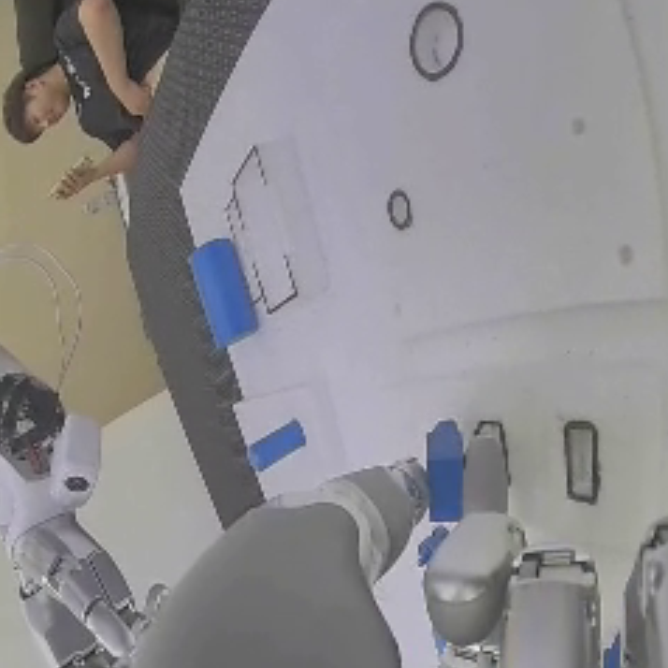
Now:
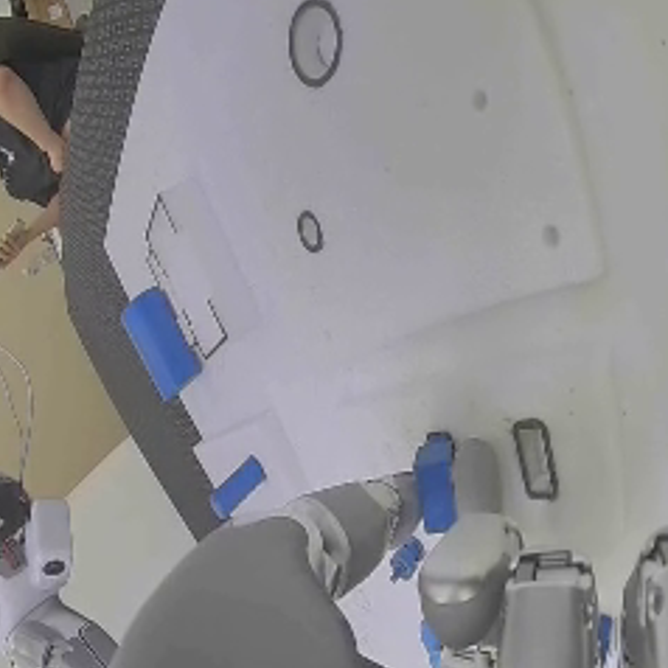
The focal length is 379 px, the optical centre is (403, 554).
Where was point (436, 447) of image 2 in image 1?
[488, 436]
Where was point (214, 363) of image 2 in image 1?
[274, 322]
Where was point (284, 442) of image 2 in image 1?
[330, 411]
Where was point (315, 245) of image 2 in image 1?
[403, 223]
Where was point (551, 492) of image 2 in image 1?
[591, 496]
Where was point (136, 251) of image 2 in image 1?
[217, 197]
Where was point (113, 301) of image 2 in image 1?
[181, 244]
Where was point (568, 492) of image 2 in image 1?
[607, 497]
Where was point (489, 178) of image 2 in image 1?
[576, 193]
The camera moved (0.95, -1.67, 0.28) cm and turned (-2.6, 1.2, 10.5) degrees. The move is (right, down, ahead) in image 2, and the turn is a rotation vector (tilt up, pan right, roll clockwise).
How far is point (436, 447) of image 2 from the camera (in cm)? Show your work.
Match in image 1: (488, 436)
Lens distortion: too large to triangulate
Depth by eye ≈ 12.9 cm
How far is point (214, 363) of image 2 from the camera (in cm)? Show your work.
Match in image 1: (274, 322)
Lens distortion: too large to triangulate
Depth by eye ≈ 21.9 cm
